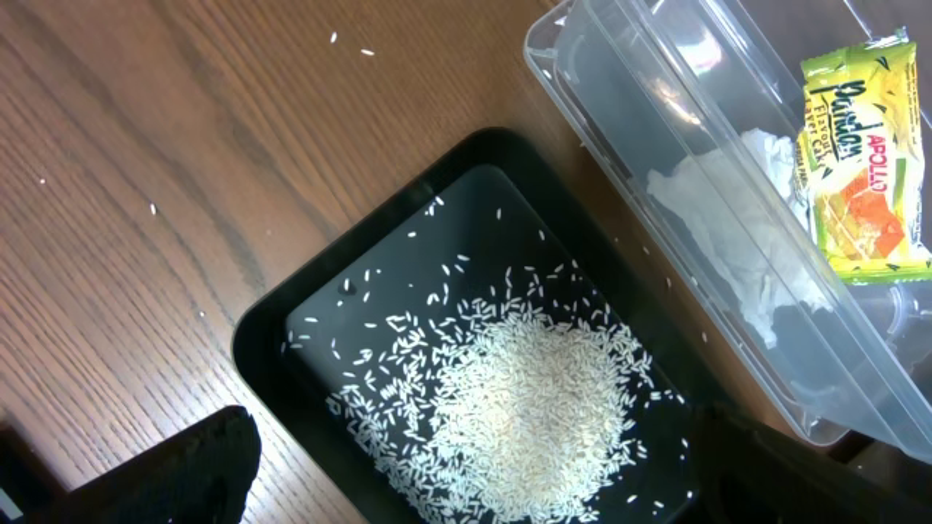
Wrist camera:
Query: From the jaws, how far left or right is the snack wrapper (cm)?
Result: right 21.2 centimetres
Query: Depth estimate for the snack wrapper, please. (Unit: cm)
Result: 25.4 centimetres
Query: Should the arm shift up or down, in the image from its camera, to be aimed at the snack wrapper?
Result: up
